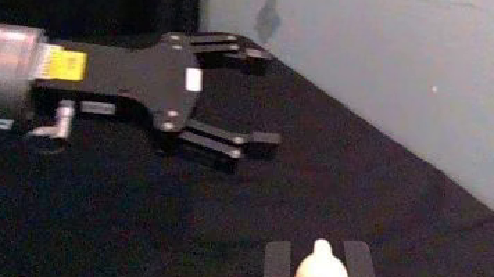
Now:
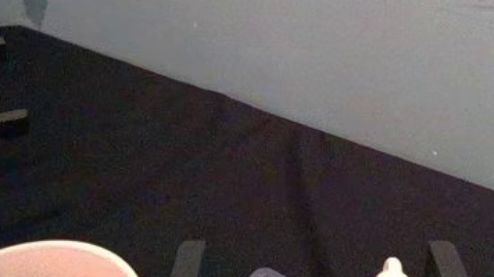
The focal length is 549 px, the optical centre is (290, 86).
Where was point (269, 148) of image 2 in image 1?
[493, 253]
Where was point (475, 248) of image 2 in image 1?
out of view
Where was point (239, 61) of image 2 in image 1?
[473, 141]
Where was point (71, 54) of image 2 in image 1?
[289, 79]
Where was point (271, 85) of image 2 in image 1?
out of view
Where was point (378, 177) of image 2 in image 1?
out of view
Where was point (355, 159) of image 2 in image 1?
out of view
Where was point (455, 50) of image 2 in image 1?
out of view
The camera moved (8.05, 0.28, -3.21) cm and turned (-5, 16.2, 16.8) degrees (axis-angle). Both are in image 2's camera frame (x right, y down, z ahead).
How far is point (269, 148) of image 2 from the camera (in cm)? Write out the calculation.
In image 1: (493, 253)
Lens distortion: small
Without the rotation = (493, 253) rotated by (5, -16.2, -16.8) degrees = (358, 155)
Shift in x = 358 - 269 = 89 px
Pixels from centre = 358 - 290 = 68 px
Depth = (focal length * move right - pixels from centre * move ahead) / shift = (549 * 8.05 - 68 * (-3.21)) / 89 = (4419.45 - (-218.28)) / 89 = 4637.73 / 89 = 52.1 cm
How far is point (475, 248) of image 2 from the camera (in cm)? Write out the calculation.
In image 1: out of view, so can't triangulate
Estimated depth ≈ 39.0 cm
